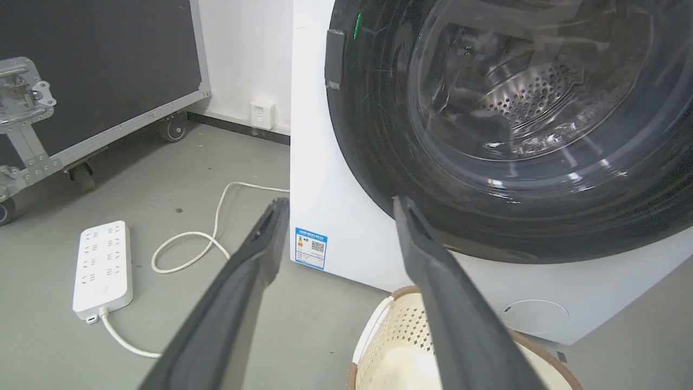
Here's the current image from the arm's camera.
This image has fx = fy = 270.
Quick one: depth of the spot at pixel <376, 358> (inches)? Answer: 18 in.
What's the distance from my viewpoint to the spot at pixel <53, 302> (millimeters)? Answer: 492 mm.
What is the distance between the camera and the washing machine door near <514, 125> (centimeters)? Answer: 35 cm.
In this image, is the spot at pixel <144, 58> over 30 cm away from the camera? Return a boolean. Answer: True
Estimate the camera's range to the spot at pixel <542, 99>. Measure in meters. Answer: 0.32 m.
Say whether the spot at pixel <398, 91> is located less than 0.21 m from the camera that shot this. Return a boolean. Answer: False
